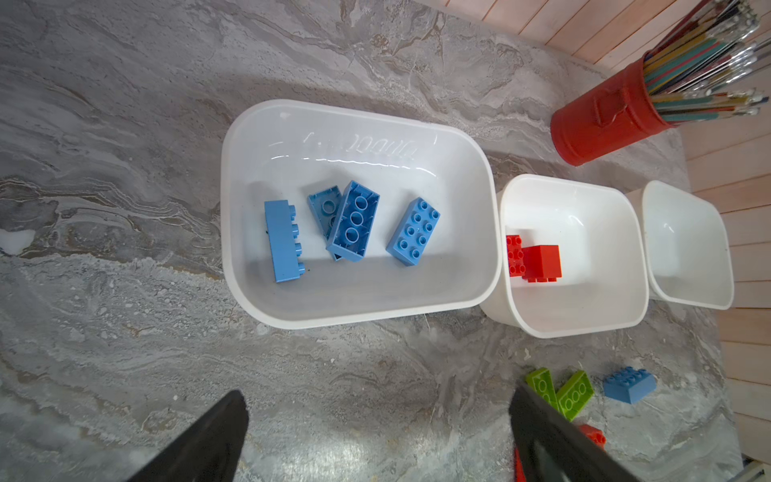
If the image were mistakenly rotated 180 degrees, which side of centre would the red lego at (539,256) land on, left or right?

left

After a left-right flip of the image, is the red lego at (539,256) to the right or left of the blue brick at (416,226)?

left

